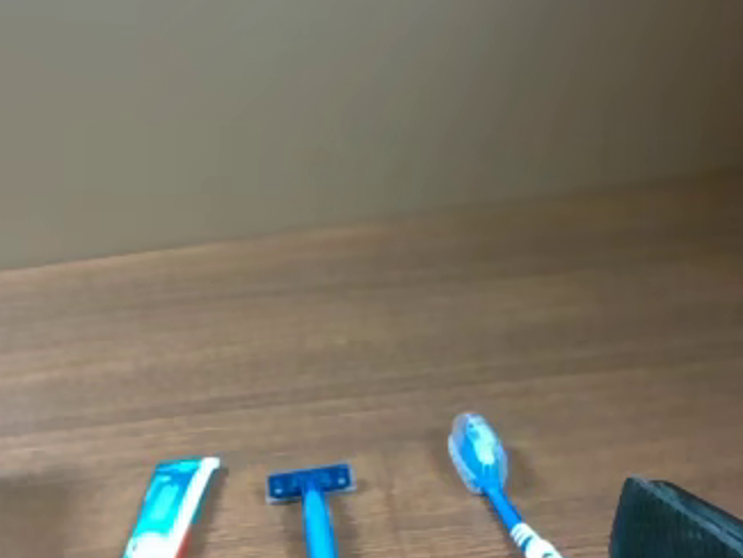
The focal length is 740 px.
If the blue razor @ (318,538) and the blue toothbrush @ (524,543) were packed into a tray keeping their left-to-right order from the photo, which end would the blue toothbrush @ (524,543) go in, right or left? right
If someone blew on the blue toothbrush @ (524,543) from the side facing the middle of the photo, which way would it drift in the image, right or left? right
